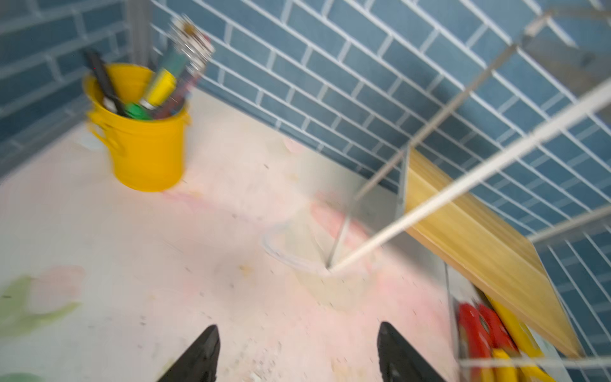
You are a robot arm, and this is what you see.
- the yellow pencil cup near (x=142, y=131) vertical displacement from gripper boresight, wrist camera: Up by 4.8 cm.
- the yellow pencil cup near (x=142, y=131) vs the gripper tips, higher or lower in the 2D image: Higher.
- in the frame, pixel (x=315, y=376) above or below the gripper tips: Below.
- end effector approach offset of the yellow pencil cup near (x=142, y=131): 18.3 cm.
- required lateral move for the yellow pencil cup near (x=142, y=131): Left.
